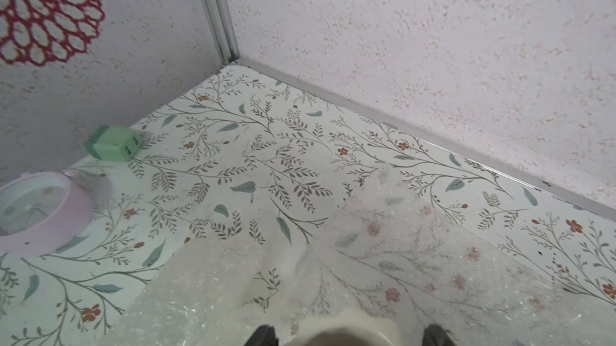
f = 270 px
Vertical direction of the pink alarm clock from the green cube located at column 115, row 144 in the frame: down
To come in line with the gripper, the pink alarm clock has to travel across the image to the right.
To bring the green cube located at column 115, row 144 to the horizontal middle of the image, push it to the right.
